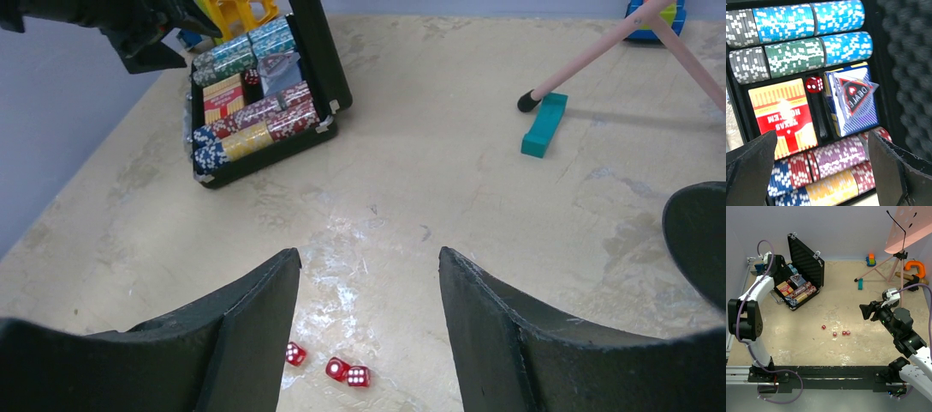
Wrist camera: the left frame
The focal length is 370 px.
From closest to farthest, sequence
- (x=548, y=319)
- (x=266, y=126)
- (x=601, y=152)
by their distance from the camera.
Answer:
(x=548, y=319), (x=601, y=152), (x=266, y=126)

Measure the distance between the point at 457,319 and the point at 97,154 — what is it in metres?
0.76

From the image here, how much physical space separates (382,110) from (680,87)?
1.133ft

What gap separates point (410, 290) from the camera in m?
0.38

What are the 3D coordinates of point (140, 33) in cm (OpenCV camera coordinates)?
(-25.5, -19.8, 40.9)

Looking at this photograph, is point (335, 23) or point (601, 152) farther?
point (335, 23)

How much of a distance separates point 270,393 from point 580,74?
507mm

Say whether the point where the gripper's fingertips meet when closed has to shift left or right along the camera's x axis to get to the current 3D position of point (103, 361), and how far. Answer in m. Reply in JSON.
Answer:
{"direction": "left", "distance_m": 0.030}

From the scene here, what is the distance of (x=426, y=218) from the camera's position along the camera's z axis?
0.42 metres

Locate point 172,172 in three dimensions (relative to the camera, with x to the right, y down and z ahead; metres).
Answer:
(-0.308, -0.061, 0.575)

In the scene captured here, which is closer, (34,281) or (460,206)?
(460,206)

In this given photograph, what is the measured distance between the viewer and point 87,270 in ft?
1.71

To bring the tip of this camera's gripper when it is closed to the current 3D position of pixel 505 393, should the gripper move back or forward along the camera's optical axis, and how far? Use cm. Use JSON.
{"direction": "back", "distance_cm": 6.9}

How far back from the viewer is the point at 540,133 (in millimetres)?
409

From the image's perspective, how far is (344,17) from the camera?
2.161ft

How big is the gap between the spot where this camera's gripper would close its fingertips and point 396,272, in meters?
0.25

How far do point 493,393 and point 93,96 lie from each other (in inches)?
33.42

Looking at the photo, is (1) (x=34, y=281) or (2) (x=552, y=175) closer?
(2) (x=552, y=175)

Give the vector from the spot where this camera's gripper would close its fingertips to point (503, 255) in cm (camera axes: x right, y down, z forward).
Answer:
(13.6, 1.8, 22.4)

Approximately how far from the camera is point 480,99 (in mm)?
479

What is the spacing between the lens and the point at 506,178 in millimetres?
413

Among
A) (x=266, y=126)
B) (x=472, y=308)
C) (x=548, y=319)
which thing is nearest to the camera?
(x=548, y=319)

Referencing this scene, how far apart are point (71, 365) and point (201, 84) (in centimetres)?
65.7

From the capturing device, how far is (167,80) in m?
0.72

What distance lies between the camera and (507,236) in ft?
1.25

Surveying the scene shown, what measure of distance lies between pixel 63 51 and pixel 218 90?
0.29 m

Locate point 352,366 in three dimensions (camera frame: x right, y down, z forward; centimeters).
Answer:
(-1.7, 14.5, 34.6)
